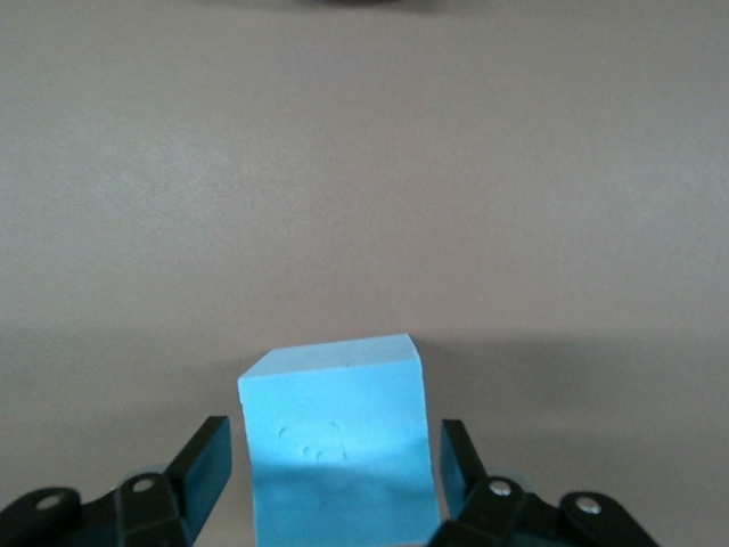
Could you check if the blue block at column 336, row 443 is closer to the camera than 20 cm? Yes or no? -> Yes.
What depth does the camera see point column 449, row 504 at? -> Looks like 13.4 cm.
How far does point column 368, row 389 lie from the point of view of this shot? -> 13.7 cm or so.
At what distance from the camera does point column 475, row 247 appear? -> Around 19.5 cm.
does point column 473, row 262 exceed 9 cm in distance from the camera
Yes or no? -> Yes.
